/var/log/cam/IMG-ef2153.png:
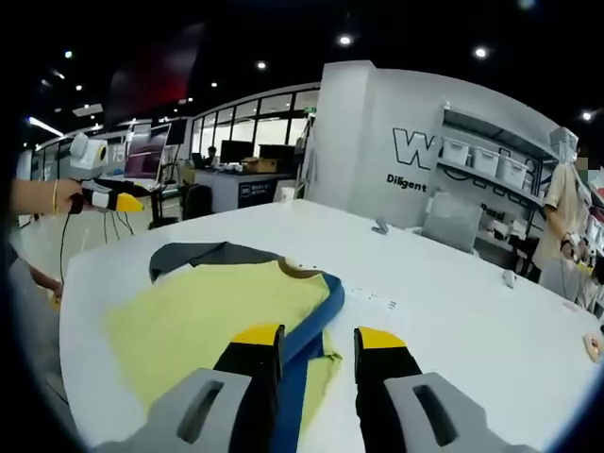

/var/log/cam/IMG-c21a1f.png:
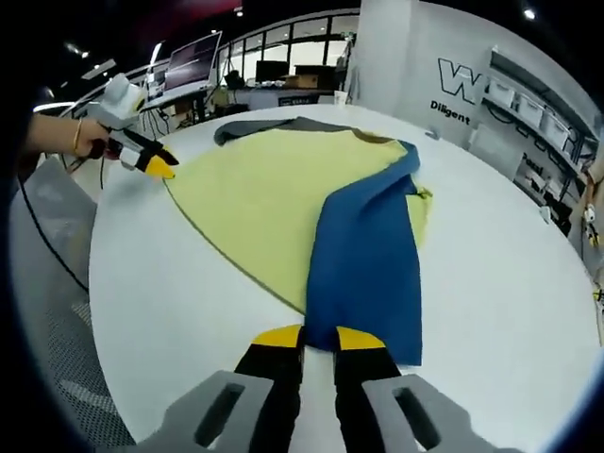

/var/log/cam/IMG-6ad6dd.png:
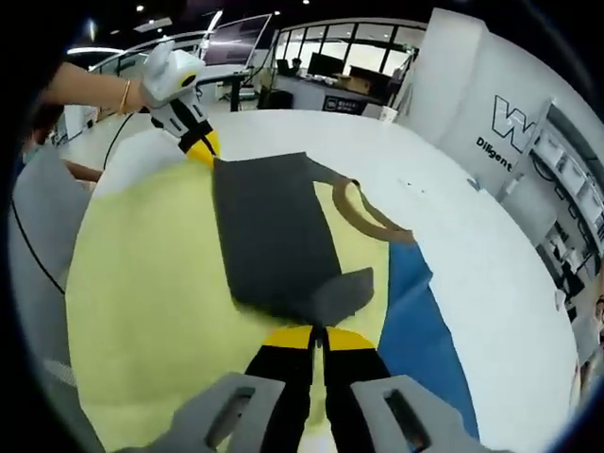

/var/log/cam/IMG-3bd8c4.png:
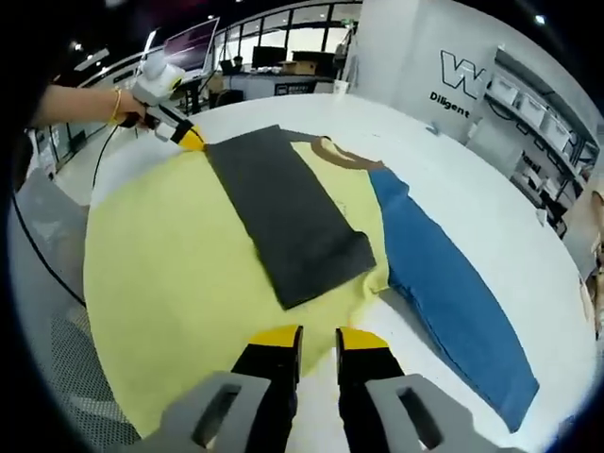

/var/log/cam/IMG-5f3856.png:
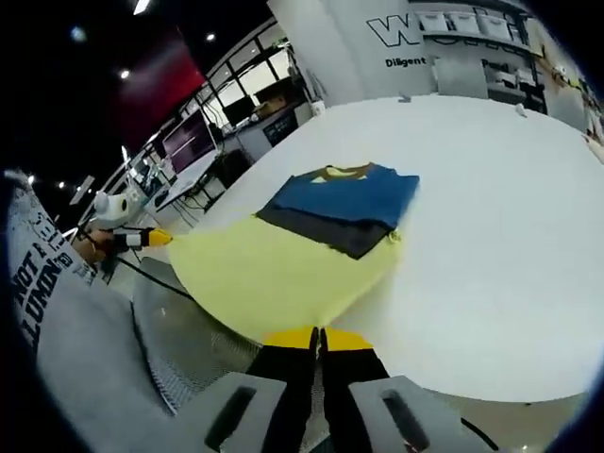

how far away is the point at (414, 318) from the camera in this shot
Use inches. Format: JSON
{"result_in": 4.9}
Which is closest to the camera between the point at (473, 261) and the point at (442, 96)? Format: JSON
{"result": "point at (473, 261)"}
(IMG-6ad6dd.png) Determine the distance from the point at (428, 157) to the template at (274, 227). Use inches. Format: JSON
{"result_in": 26.4}
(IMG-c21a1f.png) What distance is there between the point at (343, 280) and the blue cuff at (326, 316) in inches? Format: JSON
{"result_in": 1.3}
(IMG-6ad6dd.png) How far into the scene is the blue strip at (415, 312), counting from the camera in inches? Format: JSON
{"result_in": 7.1}
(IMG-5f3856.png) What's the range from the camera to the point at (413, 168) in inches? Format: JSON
{"result_in": 8.3}
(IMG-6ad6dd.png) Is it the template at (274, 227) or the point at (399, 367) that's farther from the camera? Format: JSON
{"result": "template at (274, 227)"}
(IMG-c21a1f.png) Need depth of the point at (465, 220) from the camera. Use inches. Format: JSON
{"result_in": 9.1}
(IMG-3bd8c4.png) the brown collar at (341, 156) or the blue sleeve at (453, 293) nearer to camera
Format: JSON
{"result": "blue sleeve"}
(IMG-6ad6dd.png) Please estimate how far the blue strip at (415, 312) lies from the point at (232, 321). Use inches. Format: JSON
{"result_in": 7.1}
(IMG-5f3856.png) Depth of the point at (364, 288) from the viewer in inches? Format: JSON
{"result_in": 5.8}
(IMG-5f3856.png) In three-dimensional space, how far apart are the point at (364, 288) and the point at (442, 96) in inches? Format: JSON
{"result_in": 20.8}
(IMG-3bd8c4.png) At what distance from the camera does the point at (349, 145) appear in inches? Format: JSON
{"result_in": 14.3}
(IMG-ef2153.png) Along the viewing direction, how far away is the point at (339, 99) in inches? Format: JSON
{"result_in": 88.3}
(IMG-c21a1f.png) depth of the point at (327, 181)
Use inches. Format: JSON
{"result_in": 10.5}
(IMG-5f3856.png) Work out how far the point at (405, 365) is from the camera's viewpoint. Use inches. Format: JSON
{"result_in": 4.3}
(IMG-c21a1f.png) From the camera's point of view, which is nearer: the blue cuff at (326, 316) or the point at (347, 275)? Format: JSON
{"result": "blue cuff at (326, 316)"}
